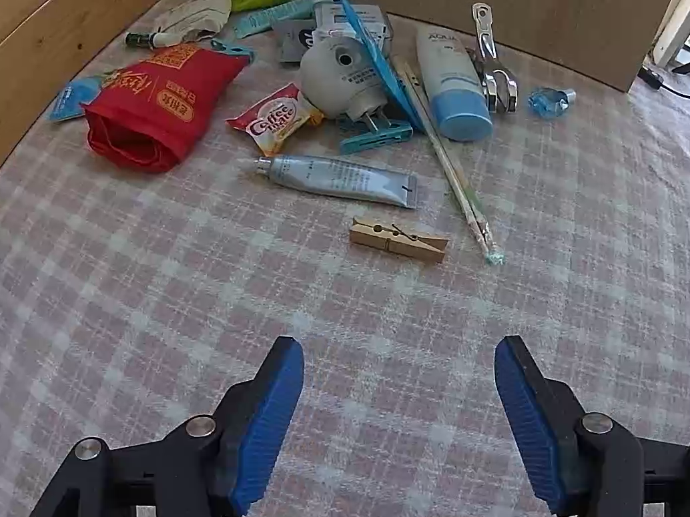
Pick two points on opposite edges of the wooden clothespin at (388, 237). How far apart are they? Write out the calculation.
Real size ≈ 5.8 cm
Edges: (349, 228), (445, 252)
Apparent size = sqrt((445 - 349)^2 + (252 - 228)^2) = 99 px
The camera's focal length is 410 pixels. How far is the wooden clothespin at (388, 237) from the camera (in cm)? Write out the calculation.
Depth = focal length * real size / apparent size = 410 * 5.8 / 99 = 24.0 cm
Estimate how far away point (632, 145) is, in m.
0.333
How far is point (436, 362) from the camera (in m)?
0.218
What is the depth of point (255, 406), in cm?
8.2
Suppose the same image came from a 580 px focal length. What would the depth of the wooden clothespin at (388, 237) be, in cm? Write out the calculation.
Depth = focal length * real size / apparent size = 580 * 5.8 / 99 = 34.0 cm
